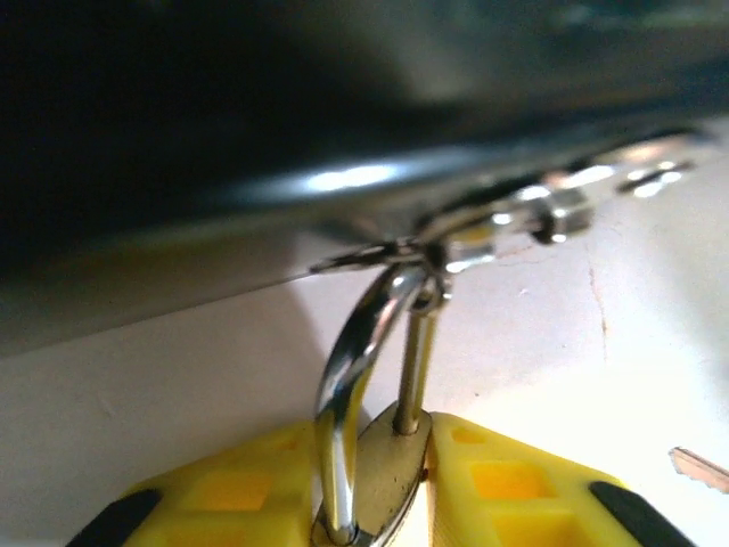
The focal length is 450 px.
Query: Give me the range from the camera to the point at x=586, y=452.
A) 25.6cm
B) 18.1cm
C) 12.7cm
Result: C
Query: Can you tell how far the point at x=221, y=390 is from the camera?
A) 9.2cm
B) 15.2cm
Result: A
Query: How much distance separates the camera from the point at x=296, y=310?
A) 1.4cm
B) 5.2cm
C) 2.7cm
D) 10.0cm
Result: D
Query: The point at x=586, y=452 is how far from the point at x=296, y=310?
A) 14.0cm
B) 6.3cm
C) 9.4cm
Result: C
